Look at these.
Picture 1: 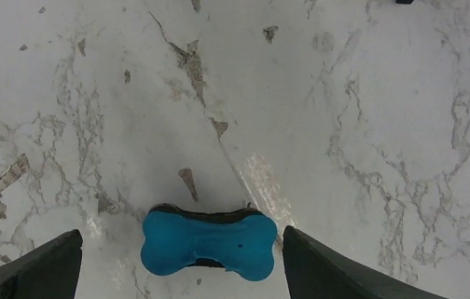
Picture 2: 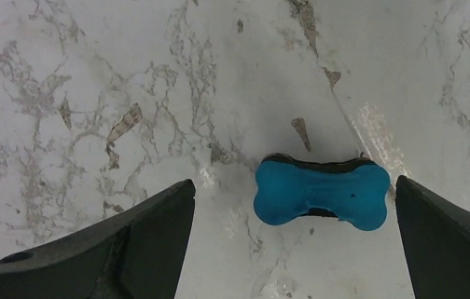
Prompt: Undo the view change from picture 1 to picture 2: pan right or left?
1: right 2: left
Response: 1

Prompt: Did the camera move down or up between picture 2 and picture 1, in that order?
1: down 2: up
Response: 2

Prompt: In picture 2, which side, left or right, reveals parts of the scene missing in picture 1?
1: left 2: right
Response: 1

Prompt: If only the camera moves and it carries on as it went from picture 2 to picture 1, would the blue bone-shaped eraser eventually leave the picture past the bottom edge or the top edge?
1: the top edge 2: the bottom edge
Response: 2

